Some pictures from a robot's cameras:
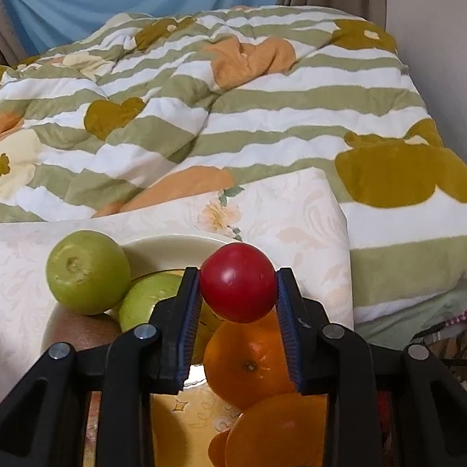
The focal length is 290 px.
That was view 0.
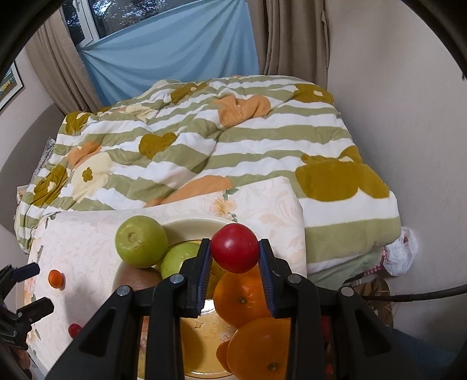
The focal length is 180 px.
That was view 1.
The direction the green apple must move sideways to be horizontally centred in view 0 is right.
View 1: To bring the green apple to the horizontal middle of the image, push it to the right.
